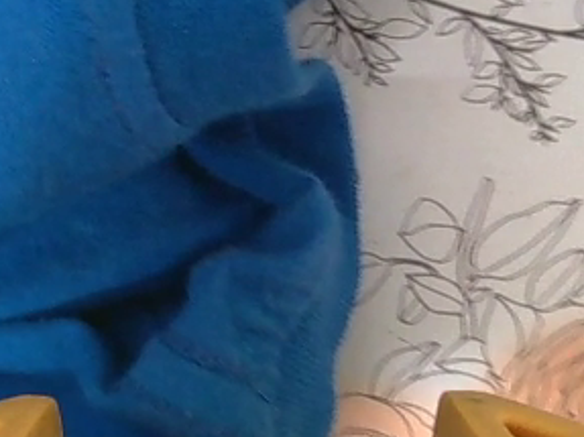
Looking at this photo, what's the depth of the shirt near 224,332, in metres? Format: JSON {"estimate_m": 0.109}
Looking at this photo, what's the depth of the surface at 37,45, in metres? Format: JSON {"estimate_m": 0.085}
Looking at this photo, what's the depth of the surface at 410,279, in metres? Format: JSON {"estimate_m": 0.128}
Looking at this photo, what's the depth of the surface at 481,220, in metres? Format: JSON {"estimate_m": 0.123}
Looking at this photo, what's the depth of the surface at 375,314, in metres? Format: JSON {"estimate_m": 0.131}
Looking at this photo, what's the depth of the surface at 259,240, in metres? Format: JSON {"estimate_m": 0.111}
What is the distance between the camera and the surface at 263,350, in metres? Format: JSON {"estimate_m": 0.112}
How far do you reckon the shirt near 224,332 is from the surface at 263,350, in metres? Format: JSON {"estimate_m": 0.006}
